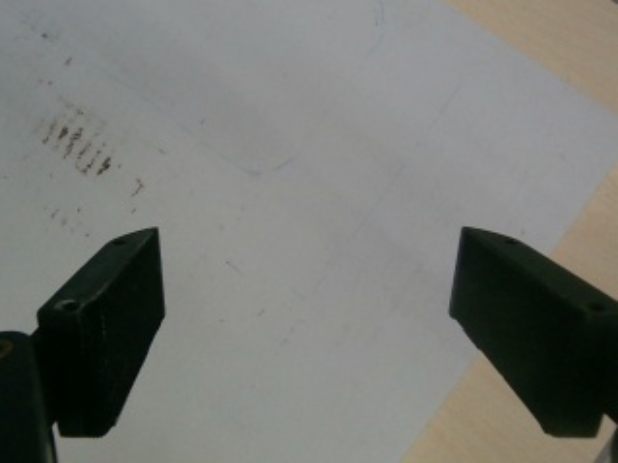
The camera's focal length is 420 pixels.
Checking point (134, 111) against point (491, 305), the farther from the camera turns out to be point (134, 111).
Relative to the camera, the smudges at (78, 144) sits at a depth of 12.6 in.
The straight-line distance between the smudges at (78, 144) and point (491, 305) is 12.9 in.
The range from the camera to point (274, 123) is 12.9 in.
